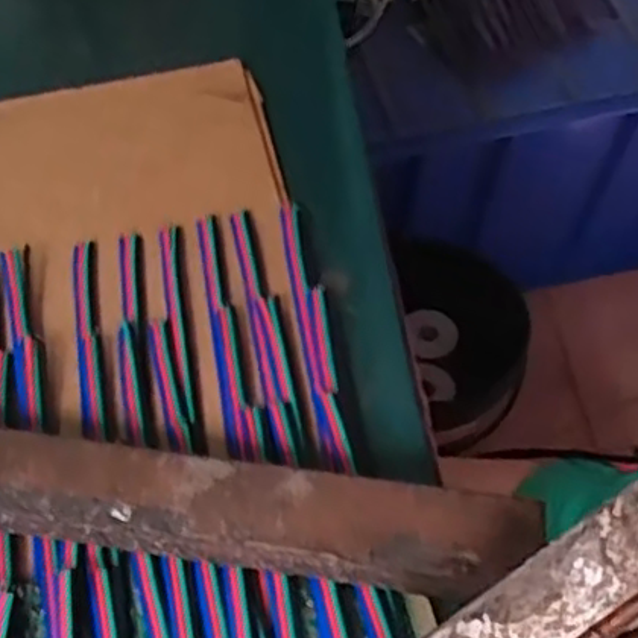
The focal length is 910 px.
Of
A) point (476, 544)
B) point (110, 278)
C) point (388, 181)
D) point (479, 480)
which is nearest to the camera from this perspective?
point (476, 544)

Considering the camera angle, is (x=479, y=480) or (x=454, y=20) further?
(x=454, y=20)

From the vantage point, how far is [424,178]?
3.069 ft

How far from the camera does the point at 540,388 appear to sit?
1.16 metres

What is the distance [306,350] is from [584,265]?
38.89 inches

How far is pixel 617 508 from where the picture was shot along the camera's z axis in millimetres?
141

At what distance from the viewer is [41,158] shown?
10.83 inches

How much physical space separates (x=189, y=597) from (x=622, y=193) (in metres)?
0.97

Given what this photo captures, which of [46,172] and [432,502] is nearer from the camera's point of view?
[432,502]

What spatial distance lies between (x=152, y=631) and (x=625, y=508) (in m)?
0.11

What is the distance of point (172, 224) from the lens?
26.3cm

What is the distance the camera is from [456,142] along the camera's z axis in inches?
35.86

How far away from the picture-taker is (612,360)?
124.1 cm

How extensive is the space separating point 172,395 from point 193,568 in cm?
4.7

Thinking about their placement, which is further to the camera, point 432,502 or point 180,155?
point 180,155

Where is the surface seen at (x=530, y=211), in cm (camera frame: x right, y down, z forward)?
(23.1, -11.7, 102.1)

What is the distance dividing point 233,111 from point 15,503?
5.78 inches

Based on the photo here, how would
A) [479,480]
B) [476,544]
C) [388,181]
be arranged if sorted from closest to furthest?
[476,544], [479,480], [388,181]

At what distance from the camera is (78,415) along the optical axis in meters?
0.23

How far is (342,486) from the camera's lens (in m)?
0.20

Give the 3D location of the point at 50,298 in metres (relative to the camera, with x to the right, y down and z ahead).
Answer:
(-0.075, -0.006, 0.247)

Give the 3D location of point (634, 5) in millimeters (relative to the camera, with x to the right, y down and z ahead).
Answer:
(330, -330, 993)

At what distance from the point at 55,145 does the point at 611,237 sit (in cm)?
97.0
